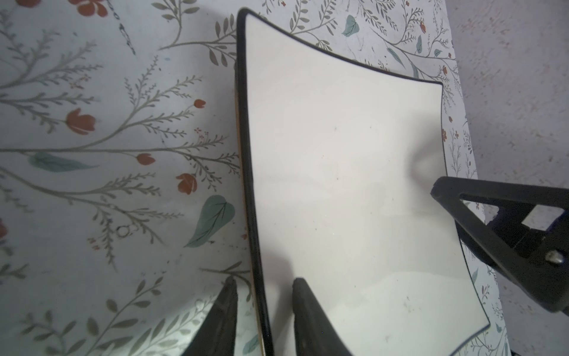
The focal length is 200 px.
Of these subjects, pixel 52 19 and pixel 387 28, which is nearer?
pixel 52 19

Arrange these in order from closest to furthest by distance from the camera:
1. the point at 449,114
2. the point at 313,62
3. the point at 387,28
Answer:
1. the point at 313,62
2. the point at 387,28
3. the point at 449,114

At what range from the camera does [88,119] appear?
98 mm

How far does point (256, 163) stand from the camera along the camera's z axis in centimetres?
9.1

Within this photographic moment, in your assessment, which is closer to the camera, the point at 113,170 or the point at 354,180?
the point at 113,170

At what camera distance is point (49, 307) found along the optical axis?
0.086m

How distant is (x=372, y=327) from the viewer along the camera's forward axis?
12.2cm

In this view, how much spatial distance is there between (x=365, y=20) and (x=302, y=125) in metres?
0.200

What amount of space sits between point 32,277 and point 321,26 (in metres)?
0.251

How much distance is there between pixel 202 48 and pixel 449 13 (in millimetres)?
519

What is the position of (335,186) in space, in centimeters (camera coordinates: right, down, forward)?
(4.1, 0.6, 12.1)

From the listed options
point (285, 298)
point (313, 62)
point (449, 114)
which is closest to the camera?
point (285, 298)

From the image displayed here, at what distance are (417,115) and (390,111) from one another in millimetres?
38

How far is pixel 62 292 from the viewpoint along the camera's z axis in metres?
0.088

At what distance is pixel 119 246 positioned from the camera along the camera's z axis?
99 mm

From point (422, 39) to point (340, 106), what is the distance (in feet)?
0.921

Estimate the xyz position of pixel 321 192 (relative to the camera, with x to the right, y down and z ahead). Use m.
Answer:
(0.031, 0.008, 0.114)

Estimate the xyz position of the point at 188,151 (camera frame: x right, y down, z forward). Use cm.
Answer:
(-4.7, -1.4, 11.9)

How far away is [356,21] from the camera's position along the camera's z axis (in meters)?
0.214

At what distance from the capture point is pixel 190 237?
11.5 cm

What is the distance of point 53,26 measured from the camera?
0.096 metres

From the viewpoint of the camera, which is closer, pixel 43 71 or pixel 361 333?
pixel 43 71

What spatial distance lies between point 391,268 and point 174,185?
0.153 m
